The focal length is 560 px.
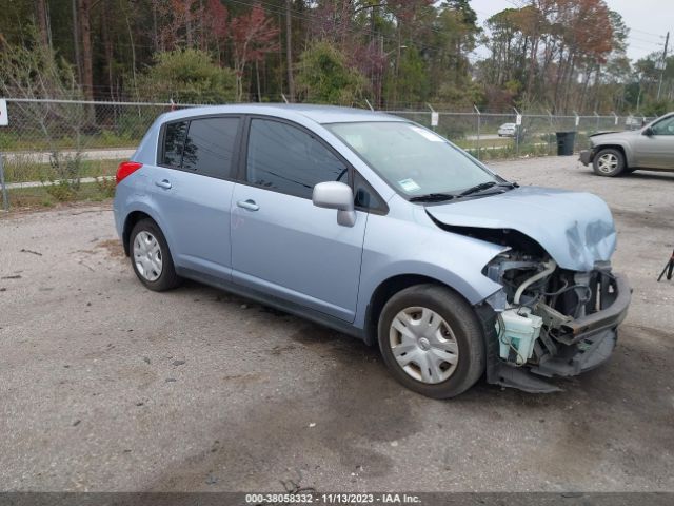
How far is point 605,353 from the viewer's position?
349 cm

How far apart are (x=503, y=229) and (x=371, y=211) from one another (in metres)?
0.84

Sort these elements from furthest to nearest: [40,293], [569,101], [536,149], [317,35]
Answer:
[569,101]
[317,35]
[536,149]
[40,293]

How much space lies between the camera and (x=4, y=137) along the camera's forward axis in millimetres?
9867

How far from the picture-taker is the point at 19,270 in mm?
5953

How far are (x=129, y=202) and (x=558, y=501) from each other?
4275 mm

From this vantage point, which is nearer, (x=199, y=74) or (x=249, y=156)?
(x=249, y=156)

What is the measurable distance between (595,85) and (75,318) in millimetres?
81368

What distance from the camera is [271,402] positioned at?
338 centimetres

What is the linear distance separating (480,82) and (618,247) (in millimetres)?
65136

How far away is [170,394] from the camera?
3.44 meters

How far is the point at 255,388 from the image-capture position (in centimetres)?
354

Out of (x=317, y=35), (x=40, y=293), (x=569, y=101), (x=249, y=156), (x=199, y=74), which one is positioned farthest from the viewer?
(x=569, y=101)

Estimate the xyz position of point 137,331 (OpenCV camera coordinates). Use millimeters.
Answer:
(-1568, 616, 4383)

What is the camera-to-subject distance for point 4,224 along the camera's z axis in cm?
801

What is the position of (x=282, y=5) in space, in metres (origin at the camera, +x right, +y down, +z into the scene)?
(-4.76, -21.68, 48.97)

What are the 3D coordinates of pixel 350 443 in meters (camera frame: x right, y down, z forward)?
(0.07, 1.01, 2.98)

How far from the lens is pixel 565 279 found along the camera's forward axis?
3.37 meters

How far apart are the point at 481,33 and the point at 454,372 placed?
79529 millimetres

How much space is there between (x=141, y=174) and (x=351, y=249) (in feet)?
8.25

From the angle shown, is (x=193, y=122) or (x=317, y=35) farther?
(x=317, y=35)

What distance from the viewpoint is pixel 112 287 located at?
5.46 meters

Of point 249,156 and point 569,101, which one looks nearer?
point 249,156
